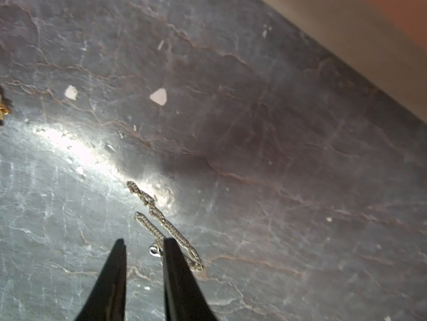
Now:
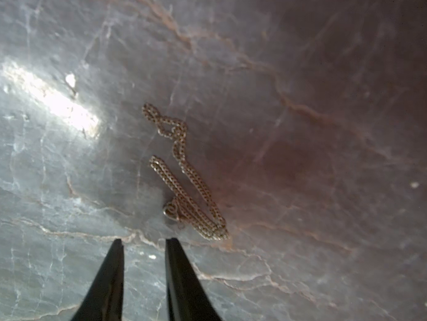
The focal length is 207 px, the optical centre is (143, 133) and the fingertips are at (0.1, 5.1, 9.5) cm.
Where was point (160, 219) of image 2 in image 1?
[148, 257]
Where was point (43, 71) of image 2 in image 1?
[63, 166]
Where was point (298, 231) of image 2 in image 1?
[254, 260]
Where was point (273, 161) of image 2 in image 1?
[220, 210]
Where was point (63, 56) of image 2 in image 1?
[75, 157]
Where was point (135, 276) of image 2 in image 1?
[136, 305]
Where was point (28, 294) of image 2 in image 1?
out of view
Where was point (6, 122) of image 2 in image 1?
[40, 198]
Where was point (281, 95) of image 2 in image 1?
[213, 168]
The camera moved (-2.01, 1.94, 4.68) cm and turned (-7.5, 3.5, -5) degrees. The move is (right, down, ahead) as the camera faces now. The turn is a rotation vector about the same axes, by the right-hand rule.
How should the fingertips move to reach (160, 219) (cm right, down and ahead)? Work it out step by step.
Match in image 1: (148, 257)
Lens distortion: small
With the camera's turn undone = (148, 257) rotated by (7.5, -3.5, 5) degrees = (126, 222)
Disparity in x = 126 − 160 = -34 px
Pixels from centre = 126 − 143 = -17 px
Depth = (focal length × move right − pixels from centre × move ahead) ÷ disparity = (207 × (-2.01) − (-17) × 4.68) ÷ (-34) = (-416.07 − (-79.56)) ÷ (-34) = -336.51 ÷ (-34) = 9.9 cm
Right of the camera ≈ 0.8 cm
Down from the camera ≈ 3.8 cm
Offset = (right, down, depth) − fingertips = (0.8, 3.8, 9.9) − (0.1, 5.1, 9.5) = (0.7, -1.3, 0.4) cm
Would the fingertips close on that exact spot? maybe
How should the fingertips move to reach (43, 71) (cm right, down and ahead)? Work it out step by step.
Match in image 1: (63, 166)
Lens distortion: small, but non-square pixels can throw off triangulation
Depth by eye ≈ 7.8 cm
Right of the camera = (x − centre x) × depth ÷ focal length = (43 − 143) × 7.8 ÷ 207 = -3.8 cm
Down from the camera = (y − centre y) × depth ÷ focal length = (71 − 133) × 7.8 ÷ 207 = -2.3 cm
Offset = (right, down, depth) − fingertips = (-3.8, -2.3, 7.8) − (0.1, 5.1, 9.5) = (-3.9, -7.4, -1.7) cm
Would the fingertips close on that exact spot? no
